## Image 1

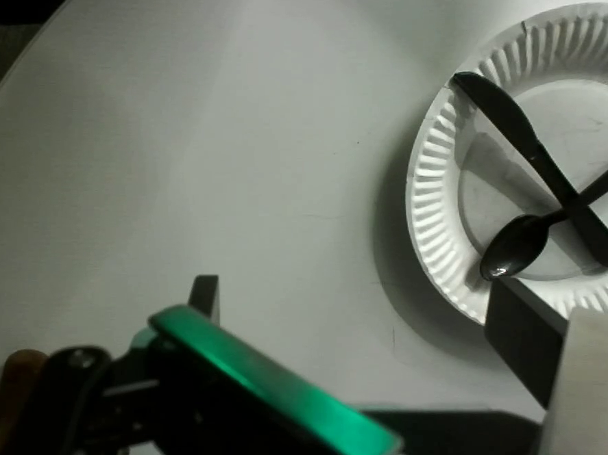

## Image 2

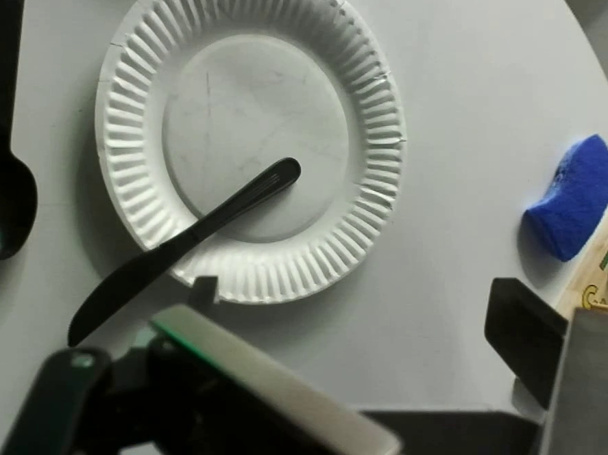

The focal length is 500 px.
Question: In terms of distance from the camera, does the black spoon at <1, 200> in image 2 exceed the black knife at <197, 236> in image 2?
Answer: No

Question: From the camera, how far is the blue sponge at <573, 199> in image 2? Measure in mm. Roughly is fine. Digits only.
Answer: 474

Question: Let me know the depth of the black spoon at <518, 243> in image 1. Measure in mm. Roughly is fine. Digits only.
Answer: 363

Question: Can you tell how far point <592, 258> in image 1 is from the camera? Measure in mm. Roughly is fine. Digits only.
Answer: 373

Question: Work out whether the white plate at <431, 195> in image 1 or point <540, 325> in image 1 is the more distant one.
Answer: white plate at <431, 195> in image 1

